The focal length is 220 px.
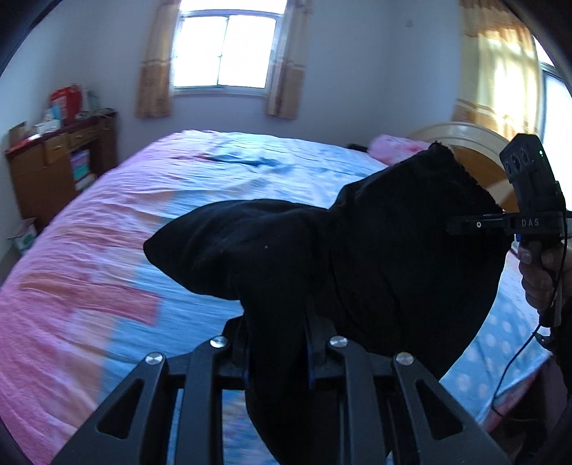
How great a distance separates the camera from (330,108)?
190.4cm

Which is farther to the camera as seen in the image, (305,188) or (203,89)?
(203,89)

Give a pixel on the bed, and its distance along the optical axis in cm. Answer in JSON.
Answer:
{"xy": [215, 172], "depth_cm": 56.4}

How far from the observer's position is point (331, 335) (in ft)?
0.29

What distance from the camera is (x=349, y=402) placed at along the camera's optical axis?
4.9 centimetres

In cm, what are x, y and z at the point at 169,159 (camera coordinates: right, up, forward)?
(-33.9, 26.4, 58.0)

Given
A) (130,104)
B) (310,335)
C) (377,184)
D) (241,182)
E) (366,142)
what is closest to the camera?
(310,335)

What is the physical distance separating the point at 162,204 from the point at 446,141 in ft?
5.87

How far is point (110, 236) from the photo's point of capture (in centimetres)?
26.7

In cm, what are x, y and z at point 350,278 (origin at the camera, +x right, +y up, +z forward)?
(4.9, -2.3, 14.4)

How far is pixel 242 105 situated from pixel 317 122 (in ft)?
2.57

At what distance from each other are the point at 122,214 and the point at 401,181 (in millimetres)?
418

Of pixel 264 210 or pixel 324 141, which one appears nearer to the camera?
pixel 264 210

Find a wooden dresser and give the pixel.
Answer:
(54,172)

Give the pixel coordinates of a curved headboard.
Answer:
[476,150]

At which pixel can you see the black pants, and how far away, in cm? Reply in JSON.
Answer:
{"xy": [375, 258], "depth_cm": 15.7}

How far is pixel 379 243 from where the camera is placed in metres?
0.16

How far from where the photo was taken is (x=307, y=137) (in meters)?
2.07

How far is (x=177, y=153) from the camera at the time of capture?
66.9 centimetres

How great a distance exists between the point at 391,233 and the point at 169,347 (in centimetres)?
23.8

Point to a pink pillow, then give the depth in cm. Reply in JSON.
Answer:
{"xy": [397, 147], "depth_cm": 116.5}

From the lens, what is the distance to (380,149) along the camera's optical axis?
4.115ft
